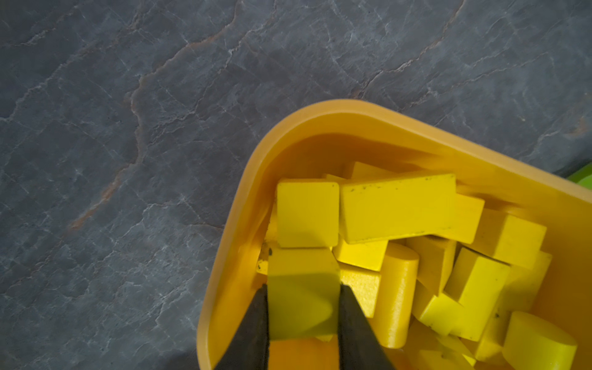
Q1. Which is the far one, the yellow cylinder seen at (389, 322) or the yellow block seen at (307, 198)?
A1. The yellow cylinder

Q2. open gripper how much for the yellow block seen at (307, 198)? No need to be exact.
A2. 3 centimeters

